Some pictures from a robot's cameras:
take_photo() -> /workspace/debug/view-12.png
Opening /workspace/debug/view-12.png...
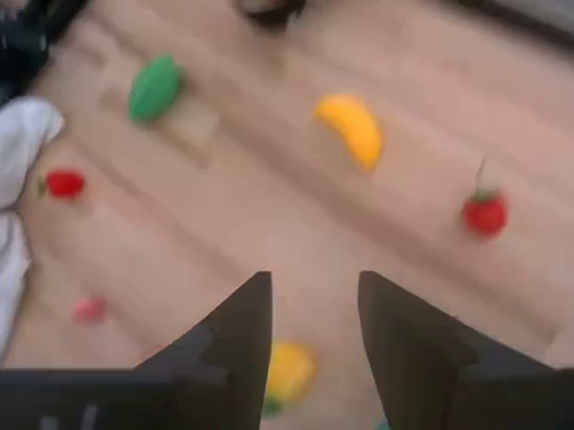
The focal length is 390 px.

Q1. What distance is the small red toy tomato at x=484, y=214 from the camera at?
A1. approximately 14 in

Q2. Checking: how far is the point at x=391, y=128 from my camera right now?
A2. approximately 17 in

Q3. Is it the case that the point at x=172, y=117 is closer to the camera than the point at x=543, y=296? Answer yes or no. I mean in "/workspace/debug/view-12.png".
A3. no

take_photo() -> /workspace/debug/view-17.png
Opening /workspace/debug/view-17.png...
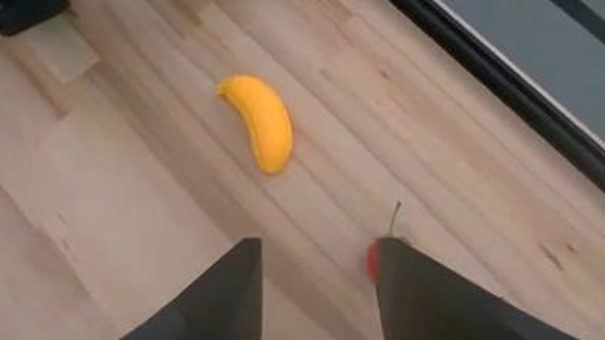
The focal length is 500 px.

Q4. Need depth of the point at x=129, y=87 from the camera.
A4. approximately 18 in

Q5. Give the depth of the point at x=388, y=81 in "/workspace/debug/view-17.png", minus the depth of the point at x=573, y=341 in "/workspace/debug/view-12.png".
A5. 5 in

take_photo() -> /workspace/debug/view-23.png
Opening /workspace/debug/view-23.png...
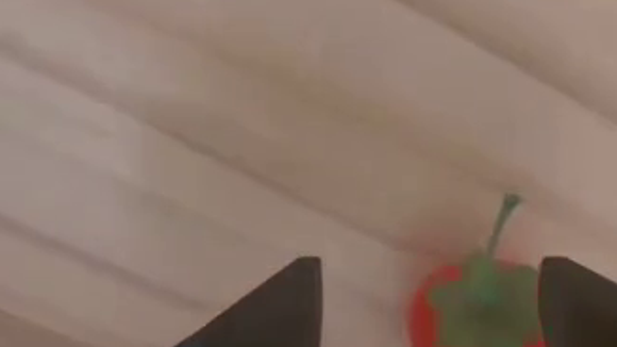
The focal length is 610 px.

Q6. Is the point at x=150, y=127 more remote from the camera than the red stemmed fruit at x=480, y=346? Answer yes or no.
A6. yes

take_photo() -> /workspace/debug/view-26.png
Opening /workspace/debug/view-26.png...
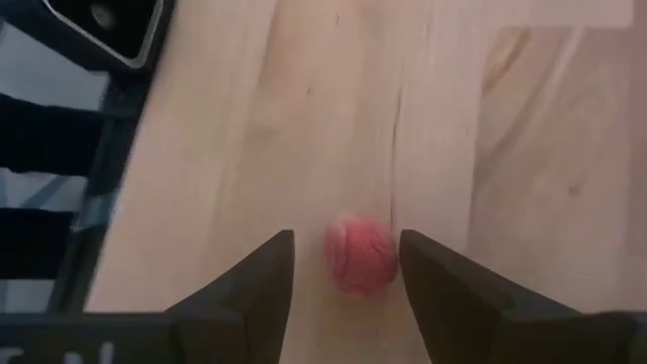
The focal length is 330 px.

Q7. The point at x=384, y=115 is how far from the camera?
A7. approximately 5 in

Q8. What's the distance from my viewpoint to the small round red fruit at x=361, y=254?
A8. approximately 4 in

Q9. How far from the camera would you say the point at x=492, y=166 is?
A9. approximately 5 in

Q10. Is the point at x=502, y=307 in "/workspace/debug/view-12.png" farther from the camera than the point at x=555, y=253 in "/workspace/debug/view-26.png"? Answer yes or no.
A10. yes

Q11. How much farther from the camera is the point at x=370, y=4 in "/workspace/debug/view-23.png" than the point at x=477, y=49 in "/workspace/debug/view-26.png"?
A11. 1 in

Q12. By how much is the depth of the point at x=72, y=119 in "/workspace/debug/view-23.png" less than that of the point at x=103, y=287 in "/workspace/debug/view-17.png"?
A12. 9 in

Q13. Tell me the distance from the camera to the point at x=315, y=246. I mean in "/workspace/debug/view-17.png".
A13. approximately 17 in

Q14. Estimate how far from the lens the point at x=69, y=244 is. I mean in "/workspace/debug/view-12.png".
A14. approximately 19 in

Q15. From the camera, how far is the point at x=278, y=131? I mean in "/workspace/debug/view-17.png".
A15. approximately 17 in

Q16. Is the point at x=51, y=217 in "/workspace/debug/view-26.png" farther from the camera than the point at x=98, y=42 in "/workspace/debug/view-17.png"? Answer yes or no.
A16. no

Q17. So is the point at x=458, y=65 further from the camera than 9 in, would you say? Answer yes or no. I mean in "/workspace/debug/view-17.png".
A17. yes

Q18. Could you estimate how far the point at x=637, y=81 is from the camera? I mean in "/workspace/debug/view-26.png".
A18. approximately 4 in

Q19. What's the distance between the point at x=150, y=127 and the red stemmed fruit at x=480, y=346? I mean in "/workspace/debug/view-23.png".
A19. approximately 4 in

